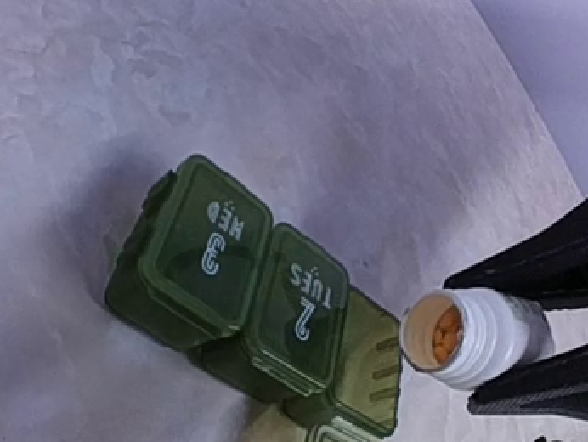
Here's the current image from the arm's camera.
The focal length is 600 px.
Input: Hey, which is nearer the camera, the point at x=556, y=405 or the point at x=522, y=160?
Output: point at x=556, y=405
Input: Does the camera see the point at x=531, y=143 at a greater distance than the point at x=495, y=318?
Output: yes
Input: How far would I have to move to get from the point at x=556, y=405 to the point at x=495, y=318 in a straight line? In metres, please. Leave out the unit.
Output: 0.037
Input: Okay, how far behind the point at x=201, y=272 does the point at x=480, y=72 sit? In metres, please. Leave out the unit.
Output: 0.336
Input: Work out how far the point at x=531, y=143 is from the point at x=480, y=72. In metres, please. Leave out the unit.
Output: 0.084
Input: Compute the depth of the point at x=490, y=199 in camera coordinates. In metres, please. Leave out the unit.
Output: 0.358
